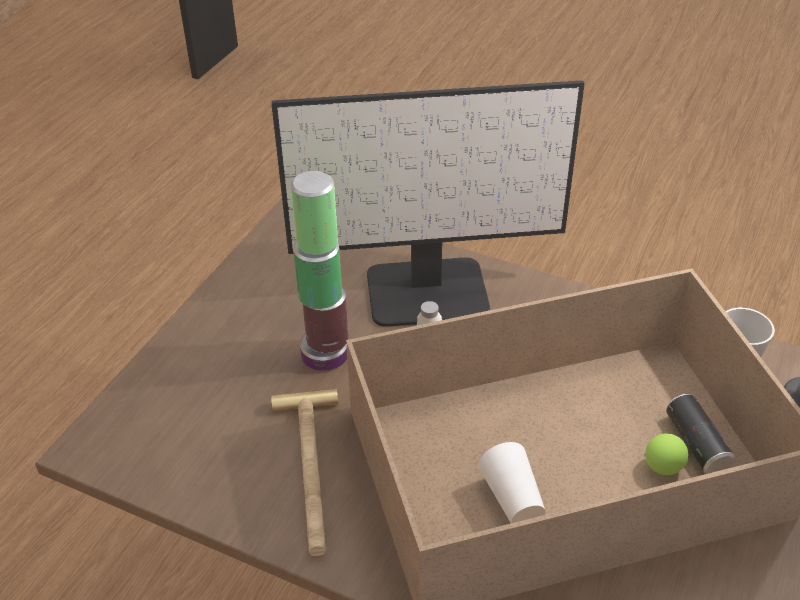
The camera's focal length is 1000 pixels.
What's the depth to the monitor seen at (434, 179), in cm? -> 172 centimeters.
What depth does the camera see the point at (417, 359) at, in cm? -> 163 centimeters.
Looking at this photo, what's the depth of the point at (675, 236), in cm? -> 323 centimeters.
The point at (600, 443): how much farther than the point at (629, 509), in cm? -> 26 centimeters.
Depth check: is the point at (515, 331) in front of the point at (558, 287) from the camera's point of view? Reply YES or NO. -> YES.
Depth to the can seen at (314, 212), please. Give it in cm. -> 152 centimeters.
